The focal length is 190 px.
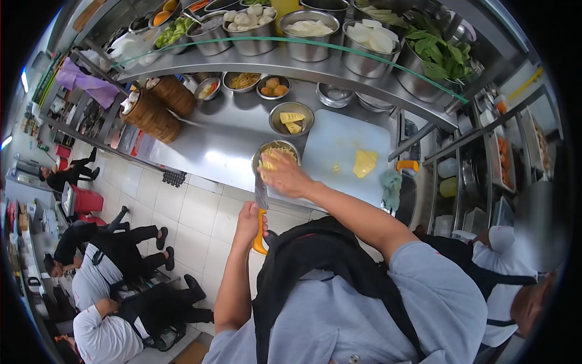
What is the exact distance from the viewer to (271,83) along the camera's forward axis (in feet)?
2.454

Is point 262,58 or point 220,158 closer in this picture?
point 262,58

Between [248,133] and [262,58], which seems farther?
[248,133]

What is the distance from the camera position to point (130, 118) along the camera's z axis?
0.508m

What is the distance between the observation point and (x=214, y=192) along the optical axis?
1.577 m

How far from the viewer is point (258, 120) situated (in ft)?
2.560

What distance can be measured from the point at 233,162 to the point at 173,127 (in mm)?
382

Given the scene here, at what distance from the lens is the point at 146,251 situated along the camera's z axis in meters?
1.493

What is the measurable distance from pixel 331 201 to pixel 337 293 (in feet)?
0.846

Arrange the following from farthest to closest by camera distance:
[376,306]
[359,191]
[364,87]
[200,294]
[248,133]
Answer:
1. [200,294]
2. [248,133]
3. [359,191]
4. [364,87]
5. [376,306]

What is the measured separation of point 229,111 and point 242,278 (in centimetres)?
71.9

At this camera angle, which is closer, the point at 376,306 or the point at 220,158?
the point at 376,306

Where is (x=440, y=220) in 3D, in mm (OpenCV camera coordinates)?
(1214, 257, 1061)

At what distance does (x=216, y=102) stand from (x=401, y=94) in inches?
31.93

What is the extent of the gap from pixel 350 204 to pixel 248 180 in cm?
42.8

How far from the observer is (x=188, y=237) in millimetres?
1520

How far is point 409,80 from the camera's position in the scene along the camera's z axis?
29.2cm

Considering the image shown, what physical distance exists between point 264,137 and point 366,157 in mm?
424

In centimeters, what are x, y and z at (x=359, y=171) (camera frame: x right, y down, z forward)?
(28.1, -5.9, 66.2)

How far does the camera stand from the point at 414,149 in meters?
1.056

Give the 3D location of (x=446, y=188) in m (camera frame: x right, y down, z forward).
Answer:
(1.230, 0.010, 1.012)

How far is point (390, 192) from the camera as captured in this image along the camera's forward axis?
2.087 feet

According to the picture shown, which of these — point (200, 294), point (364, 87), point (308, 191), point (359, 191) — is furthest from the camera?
point (200, 294)
